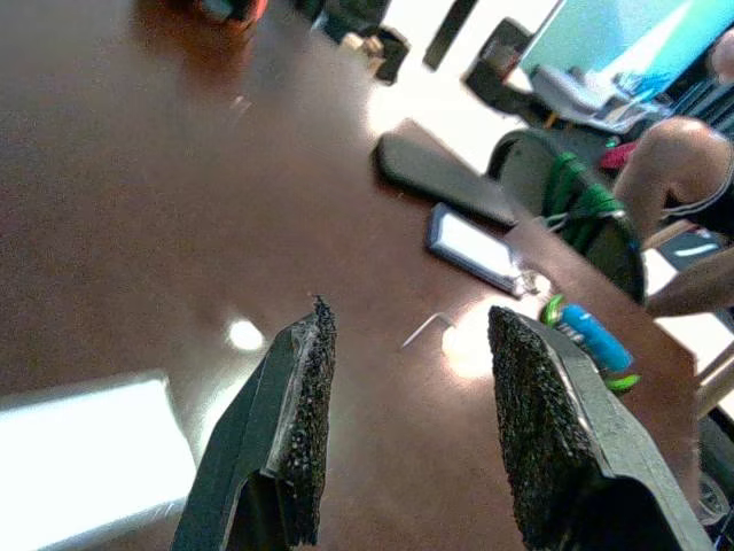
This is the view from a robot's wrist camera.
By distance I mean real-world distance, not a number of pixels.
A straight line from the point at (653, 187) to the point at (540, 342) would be 38.3 inches long.
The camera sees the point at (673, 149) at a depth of 33.8 inches.
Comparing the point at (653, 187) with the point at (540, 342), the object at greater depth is the point at (653, 187).
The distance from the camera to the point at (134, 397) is 7.2 inches.
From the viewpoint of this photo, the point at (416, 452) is 9.0 inches away.
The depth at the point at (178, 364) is 8.0 inches.
